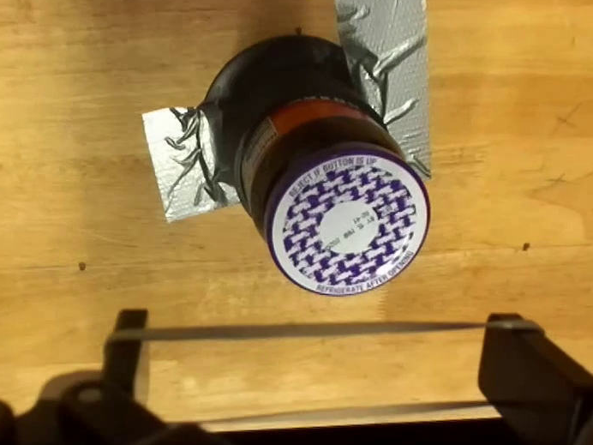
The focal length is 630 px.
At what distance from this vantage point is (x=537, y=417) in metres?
0.143

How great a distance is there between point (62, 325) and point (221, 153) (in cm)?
16.3

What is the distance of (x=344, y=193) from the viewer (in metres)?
0.254

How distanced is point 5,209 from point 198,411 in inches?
8.06

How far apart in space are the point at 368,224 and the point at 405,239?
1.7 cm

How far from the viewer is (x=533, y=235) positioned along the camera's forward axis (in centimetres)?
44.0

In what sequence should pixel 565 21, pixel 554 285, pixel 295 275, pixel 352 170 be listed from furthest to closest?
1. pixel 554 285
2. pixel 565 21
3. pixel 295 275
4. pixel 352 170

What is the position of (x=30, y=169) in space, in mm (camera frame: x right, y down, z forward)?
(-158, -32, 357)

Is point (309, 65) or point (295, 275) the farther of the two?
point (309, 65)

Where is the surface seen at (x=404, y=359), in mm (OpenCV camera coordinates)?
(77, 100, 471)

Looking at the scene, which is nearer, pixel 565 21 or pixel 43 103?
pixel 43 103

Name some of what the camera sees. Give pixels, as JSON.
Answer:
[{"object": "thin rubber band", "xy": [308, 332]}]

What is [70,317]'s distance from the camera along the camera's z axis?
0.405 meters

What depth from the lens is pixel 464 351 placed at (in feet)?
1.553

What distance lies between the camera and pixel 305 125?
0.271 meters

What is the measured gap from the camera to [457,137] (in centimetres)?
40.0

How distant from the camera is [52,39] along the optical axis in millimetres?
330

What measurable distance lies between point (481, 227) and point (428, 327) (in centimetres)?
8.1
